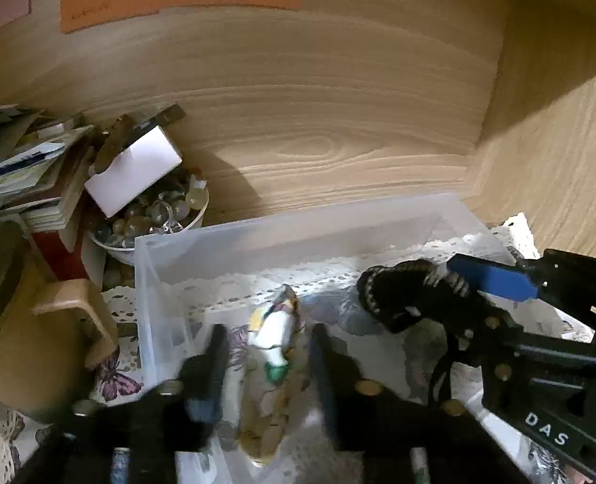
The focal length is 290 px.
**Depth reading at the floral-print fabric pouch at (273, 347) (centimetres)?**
13.0cm.

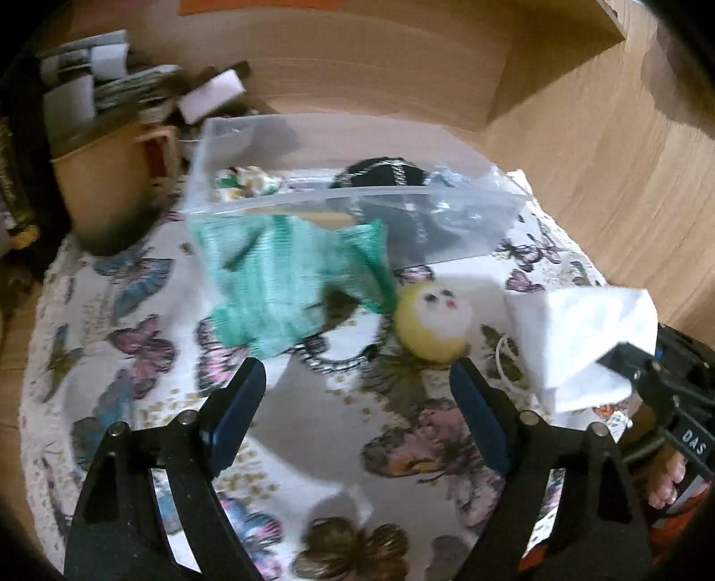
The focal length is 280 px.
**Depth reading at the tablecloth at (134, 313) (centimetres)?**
13.6cm.

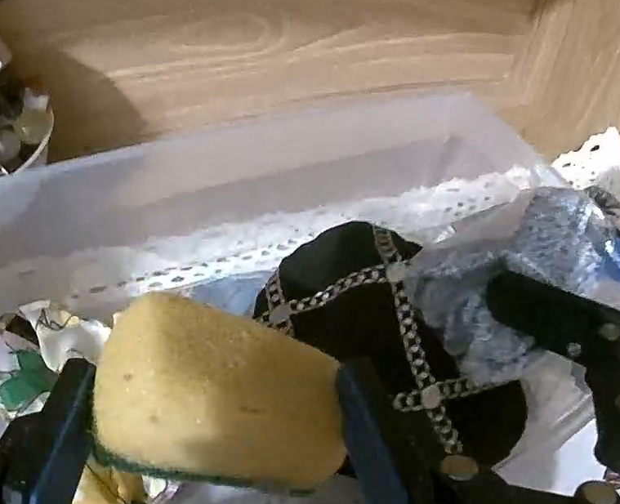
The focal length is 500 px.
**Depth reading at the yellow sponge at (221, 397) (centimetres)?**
9.4cm.

